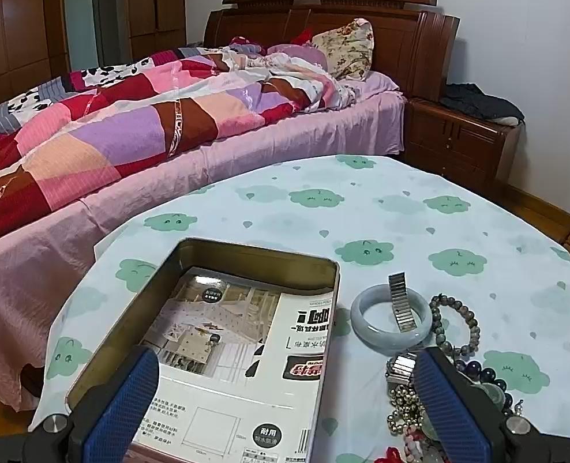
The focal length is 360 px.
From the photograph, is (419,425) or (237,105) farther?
(237,105)

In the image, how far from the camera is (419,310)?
0.298 metres

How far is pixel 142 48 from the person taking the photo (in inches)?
114.56

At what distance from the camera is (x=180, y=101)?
3.486 ft

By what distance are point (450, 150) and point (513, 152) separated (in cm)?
42.3

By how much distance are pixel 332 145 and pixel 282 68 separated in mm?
484

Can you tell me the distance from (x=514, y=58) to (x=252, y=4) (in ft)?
6.188

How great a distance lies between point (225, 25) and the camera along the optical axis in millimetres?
2496

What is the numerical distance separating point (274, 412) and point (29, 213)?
2.566 feet

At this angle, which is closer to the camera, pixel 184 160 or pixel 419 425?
pixel 419 425

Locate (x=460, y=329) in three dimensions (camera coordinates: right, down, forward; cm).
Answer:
(15.9, 8.7, 28.6)

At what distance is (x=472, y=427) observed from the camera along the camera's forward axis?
6.5 centimetres

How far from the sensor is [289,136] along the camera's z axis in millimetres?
1189

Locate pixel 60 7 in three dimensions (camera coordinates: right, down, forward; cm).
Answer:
(-178.6, -183.8, 199.5)

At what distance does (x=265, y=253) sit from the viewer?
0.315 metres

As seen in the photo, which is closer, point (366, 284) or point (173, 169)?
point (366, 284)

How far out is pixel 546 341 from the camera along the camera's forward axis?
0.260 m

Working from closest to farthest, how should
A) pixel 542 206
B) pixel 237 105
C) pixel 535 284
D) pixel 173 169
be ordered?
pixel 535 284
pixel 173 169
pixel 237 105
pixel 542 206

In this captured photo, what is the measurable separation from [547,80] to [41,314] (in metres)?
2.239

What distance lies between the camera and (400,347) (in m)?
0.266

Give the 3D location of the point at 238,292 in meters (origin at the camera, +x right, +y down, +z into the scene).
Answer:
(-0.043, 0.056, 0.326)

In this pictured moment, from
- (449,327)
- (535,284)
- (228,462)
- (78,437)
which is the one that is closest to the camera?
(78,437)

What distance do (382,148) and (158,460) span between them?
1605 mm
